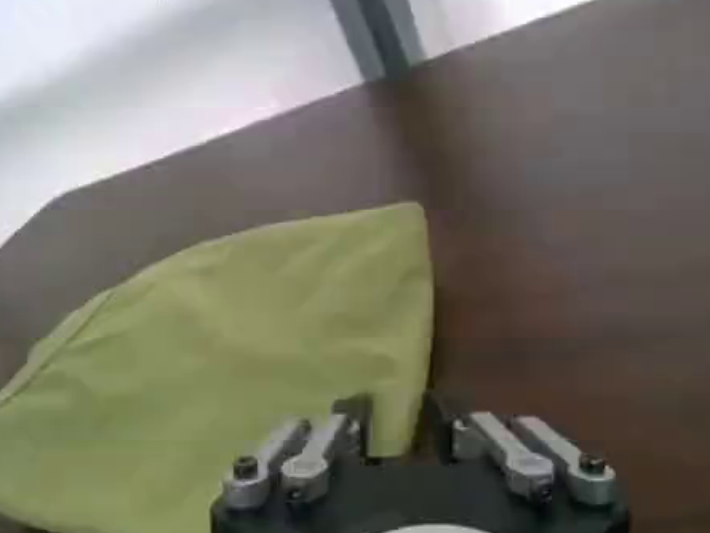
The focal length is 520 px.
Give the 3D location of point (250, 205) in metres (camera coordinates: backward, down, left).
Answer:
(-0.475, -0.054, 0.094)

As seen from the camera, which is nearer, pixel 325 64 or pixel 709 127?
pixel 709 127

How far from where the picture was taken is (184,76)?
32.27 inches

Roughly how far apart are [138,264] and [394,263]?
11.40 inches

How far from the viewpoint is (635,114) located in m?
0.322

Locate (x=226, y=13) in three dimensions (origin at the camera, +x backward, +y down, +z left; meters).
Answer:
(-0.753, -0.358, 0.182)

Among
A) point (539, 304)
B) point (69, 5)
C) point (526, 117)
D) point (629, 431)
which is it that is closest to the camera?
point (629, 431)

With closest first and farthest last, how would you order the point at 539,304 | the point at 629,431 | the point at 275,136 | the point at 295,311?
the point at 629,431 < the point at 539,304 < the point at 295,311 < the point at 275,136

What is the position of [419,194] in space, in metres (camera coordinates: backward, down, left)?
(-0.360, -0.049, -0.045)

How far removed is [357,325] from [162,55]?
0.704 metres

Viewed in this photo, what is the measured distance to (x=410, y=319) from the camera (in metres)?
0.254

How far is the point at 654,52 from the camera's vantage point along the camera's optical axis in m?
0.373

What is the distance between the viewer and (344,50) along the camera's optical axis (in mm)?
767

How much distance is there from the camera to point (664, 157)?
276mm

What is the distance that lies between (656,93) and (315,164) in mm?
278

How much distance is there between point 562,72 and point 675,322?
11.07 inches

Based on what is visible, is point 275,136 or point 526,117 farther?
point 275,136

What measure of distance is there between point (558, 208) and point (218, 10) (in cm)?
65.1

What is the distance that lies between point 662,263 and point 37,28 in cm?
91.7

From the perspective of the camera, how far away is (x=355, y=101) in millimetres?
578

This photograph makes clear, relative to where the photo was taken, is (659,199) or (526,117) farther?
(526,117)

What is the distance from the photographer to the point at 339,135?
0.518 metres

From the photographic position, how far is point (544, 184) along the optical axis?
0.998 ft
